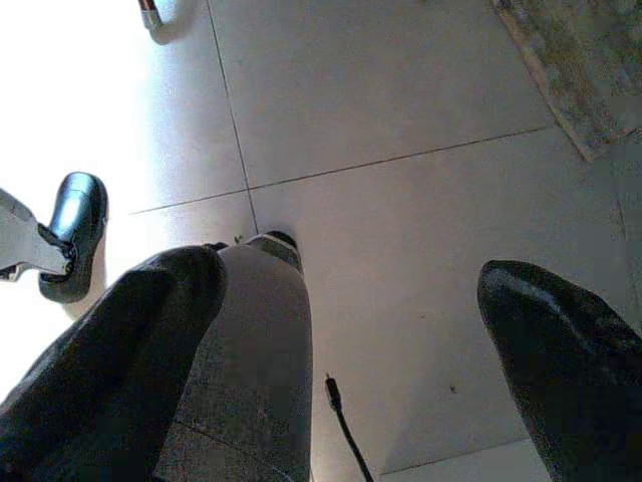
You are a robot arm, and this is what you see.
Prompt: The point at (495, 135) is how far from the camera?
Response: 61.5 cm

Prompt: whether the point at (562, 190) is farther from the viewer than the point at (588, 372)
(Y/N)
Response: Y

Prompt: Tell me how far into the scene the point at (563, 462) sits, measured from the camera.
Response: 7.1 cm

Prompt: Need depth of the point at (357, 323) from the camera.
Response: 62.1 cm

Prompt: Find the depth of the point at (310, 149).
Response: 59.8 cm

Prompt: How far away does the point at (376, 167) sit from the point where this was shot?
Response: 60.5 cm

